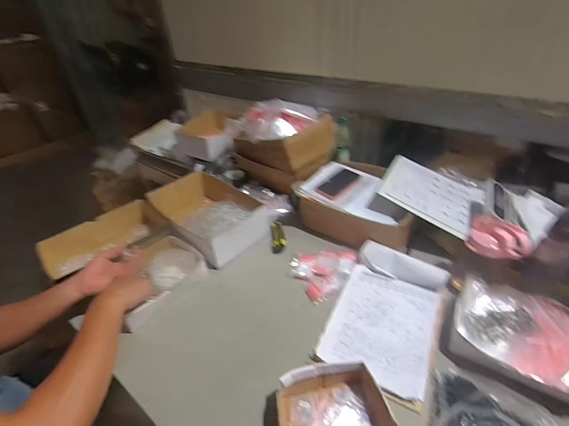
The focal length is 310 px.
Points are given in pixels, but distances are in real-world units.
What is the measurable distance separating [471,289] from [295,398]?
441mm

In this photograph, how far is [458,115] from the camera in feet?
3.793

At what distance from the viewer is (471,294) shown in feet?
2.201

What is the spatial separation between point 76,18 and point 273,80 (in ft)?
6.028

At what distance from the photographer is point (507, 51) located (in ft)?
2.636

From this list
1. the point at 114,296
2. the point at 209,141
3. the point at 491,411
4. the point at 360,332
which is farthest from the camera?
the point at 209,141

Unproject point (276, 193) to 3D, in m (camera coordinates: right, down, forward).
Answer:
(-0.029, -0.072, 1.139)

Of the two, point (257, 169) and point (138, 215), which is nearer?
point (138, 215)

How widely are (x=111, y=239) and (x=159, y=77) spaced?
64.20 inches

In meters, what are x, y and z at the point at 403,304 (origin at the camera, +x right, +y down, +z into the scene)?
(0.278, 0.214, 0.718)

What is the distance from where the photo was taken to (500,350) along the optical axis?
1.972ft

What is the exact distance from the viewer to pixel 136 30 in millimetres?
2307

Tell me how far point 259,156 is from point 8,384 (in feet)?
2.933

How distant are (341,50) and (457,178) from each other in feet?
1.864

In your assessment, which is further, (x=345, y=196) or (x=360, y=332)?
(x=345, y=196)

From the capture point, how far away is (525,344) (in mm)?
574

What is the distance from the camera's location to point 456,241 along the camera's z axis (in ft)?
2.651

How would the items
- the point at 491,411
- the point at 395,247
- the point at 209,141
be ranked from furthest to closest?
the point at 209,141, the point at 395,247, the point at 491,411

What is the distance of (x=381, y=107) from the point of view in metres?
1.053

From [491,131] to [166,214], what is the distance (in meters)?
1.094

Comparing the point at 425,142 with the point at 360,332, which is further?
the point at 425,142

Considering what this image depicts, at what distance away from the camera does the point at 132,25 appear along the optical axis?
7.519 feet

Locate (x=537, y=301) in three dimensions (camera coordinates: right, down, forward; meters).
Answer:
(0.530, 0.187, 0.641)
